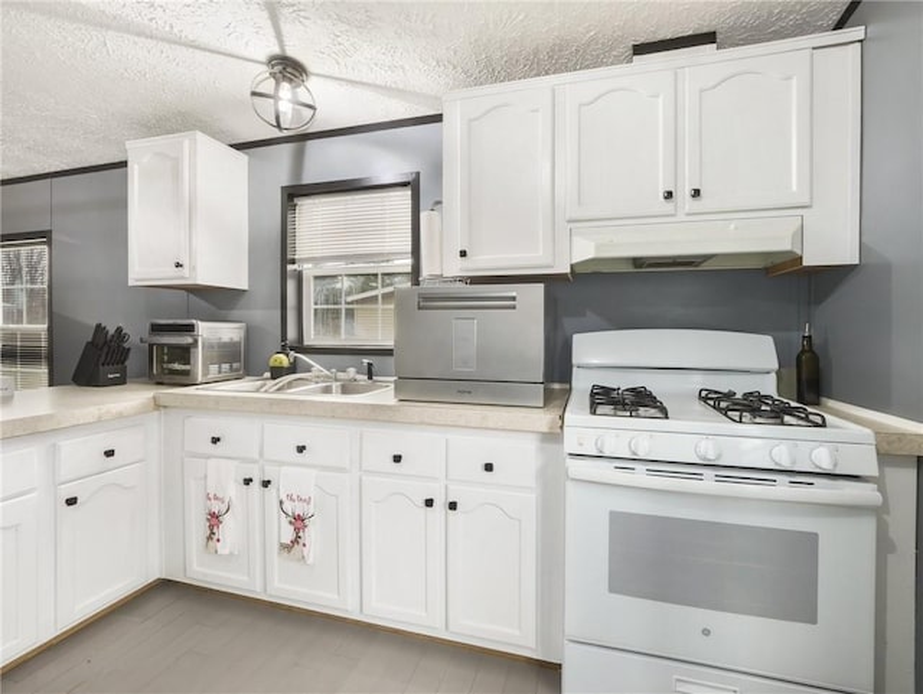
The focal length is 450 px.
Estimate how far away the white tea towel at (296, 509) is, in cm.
185.2
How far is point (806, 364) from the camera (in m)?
1.74
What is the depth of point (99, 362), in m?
2.34
